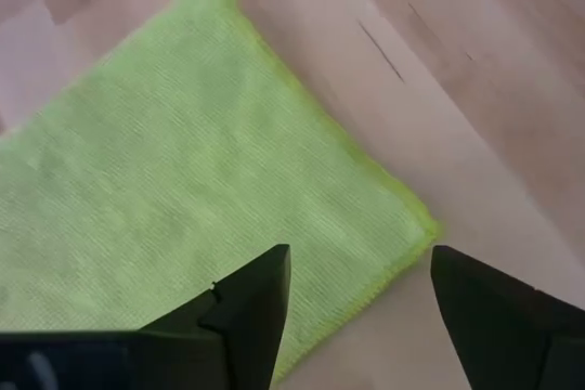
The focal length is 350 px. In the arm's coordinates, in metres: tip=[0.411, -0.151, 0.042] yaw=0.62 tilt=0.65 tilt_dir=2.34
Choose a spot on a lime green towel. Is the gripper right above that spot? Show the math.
Lime green towel: pixel (183, 164)
Going straight down, the gripper lands at: (364, 268)
Offset right in the picture ≈ -0.076 m
Offset up in the picture ≈ 0.045 m
Picture right, in the arm's axes = (cos(yaw), sin(yaw)) = (cos(0.62), sin(0.62)) = (0.814, 0.581)
Picture up, in the arm's axes = (-sin(yaw), cos(yaw)) = (-0.581, 0.814)
Move = offset right × picture right + offset up × picture up = -0.076 × (0.814, 0.581) + 0.045 × (-0.581, 0.814) = (-0.088, -0.008) m
New position = tip + move = (0.411, -0.151) + (-0.088, -0.008) = (0.323, -0.159) m
Length of the move = √((-0.088)² + (-0.008)²) = 0.088 m
Lined up (within 0.02 m)? 0.088 ≥ 0.02, so no
